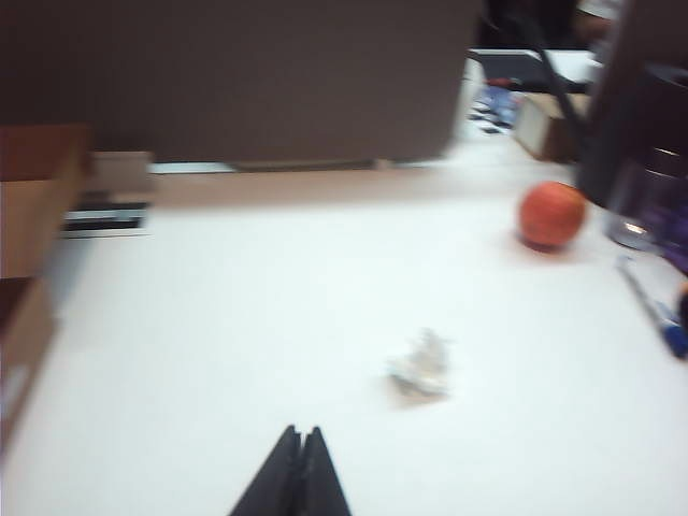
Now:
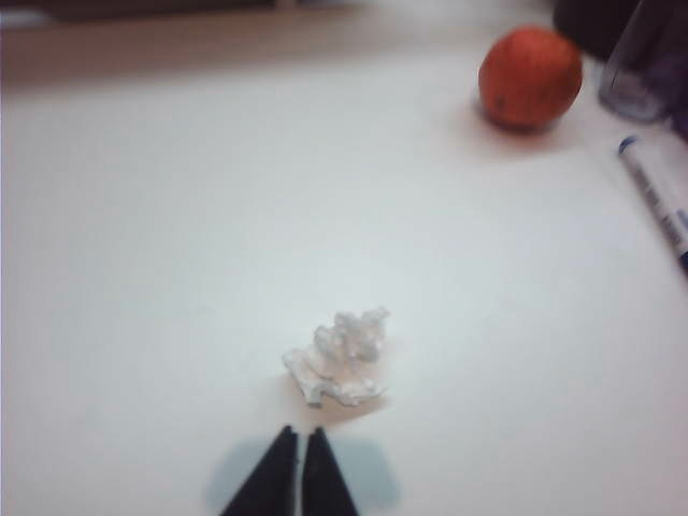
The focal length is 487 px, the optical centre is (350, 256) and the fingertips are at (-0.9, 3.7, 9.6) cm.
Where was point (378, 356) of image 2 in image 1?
[446, 369]
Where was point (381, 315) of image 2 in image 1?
[450, 341]
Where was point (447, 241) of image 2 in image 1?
[493, 308]
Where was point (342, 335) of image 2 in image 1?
[428, 341]
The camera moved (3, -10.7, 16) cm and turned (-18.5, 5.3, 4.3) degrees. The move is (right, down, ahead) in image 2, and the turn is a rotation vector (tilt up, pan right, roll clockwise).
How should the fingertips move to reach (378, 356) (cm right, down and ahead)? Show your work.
Match in image 1: (446, 369)
Lens distortion: small
Without the rotation = (446, 369) rotated by (18.5, -5.3, -4.3) degrees = (400, 204)
Parallax in y = 204 − 356 = -152 px
Pixels from centre = 204 − 256 = -52 px
Depth = (focal length × move down − pixels from centre × move ahead) ÷ parallax = (487 × (-10.7) − (-52) × 16) ÷ (-152) = (-5210.9 − (-832)) ÷ (-152) = -4378.9 ÷ (-152) = 28.8 cm
Right of the camera = (x − centre x) × depth ÷ focal length = (378 − 350) × 28.8 ÷ 487 = 1.7 cm
Down from the camera = (y − centre y) × depth ÷ focal length = (356 − 256) × 28.8 ÷ 487 = 5.9 cm
Offset = (right, down, depth) − fingertips = (1.7, 5.9, 28.8) − (-0.9, 3.7, 9.6) = (2.6, 2.2, 19.2) cm
Would the fingertips close on that exact spot? no
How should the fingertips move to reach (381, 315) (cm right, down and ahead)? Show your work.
Match in image 1: (450, 341)
Lens distortion: small
Without the rotation = (450, 341) rotated by (18.5, -5.3, -4.3) degrees = (403, 176)
Parallax in y = 176 − 315 = -139 px
Pixels from centre = 176 − 256 = -80 px
Depth = (focal length × move down − pixels from centre × move ahead) ÷ parallax = (487 × (-10.7) − (-80) × 16) ÷ (-139) = (-5210.9 − (-1280)) ÷ (-139) = -3930.9 ÷ (-139) = 28.3 cm
Right of the camera = (x − centre x) × depth ÷ focal length = (381 − 350) × 28.3 ÷ 487 = 1.8 cm
Down from the camera = (y − centre y) × depth ÷ focal length = (315 − 256) × 28.3 ÷ 487 = 3.4 cm
Offset = (right, down, depth) − fingertips = (1.8, 3.4, 28.3) − (-0.9, 3.7, 9.6) = (2.7, -0.3, 18.7) cm
Would the fingertips close on that exact spot? no
